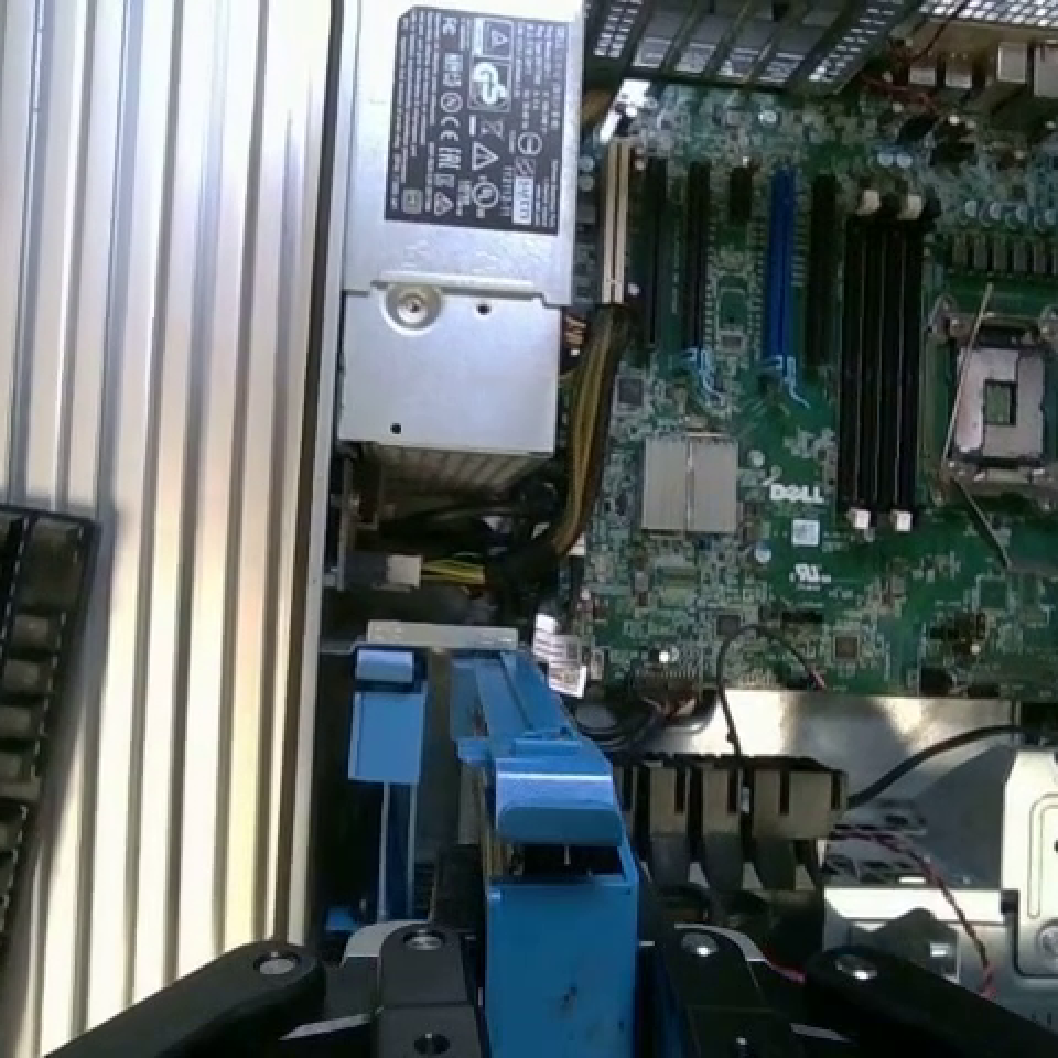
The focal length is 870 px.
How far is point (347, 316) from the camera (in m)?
0.24
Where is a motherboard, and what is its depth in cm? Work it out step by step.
Location: (891, 428)
Edges: (871, 694), (883, 85)
Span in the image = sqrt((883 - 871)^2 + (694 - 85)^2) = 609 px
Physical span: about 28.8 cm
Depth = focal length * physical span / span in the image = 870 * 28.8 / 609 = 41.1 cm
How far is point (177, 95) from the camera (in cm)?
40.8
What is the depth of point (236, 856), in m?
0.40
